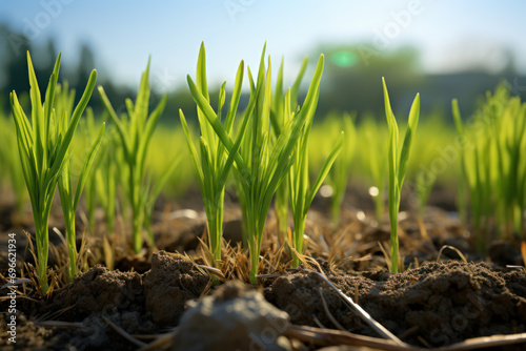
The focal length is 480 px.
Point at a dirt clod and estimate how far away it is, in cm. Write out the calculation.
Position in the image: (170, 287)
Edges: (160, 324), (180, 259)
Span in the image = sqrt((180 - 160)^2 + (324 - 259)^2) = 68 px
Physical span: about 4.0 cm
Depth = focal length * physical span / span in the image = 480 * 4.0 / 68 = 28.2 cm
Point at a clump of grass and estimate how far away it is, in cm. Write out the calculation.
Position in the image: (45, 153)
Edges: (41, 290), (60, 55)
Span in the image = sqrt((60 - 41)^2 + (290 - 55)^2) = 236 px
Physical span: about 14.4 cm
Depth = focal length * physical span / span in the image = 480 * 14.4 / 236 = 29.3 cm
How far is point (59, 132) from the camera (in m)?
0.294
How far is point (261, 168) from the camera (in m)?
0.290
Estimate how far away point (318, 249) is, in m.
0.361
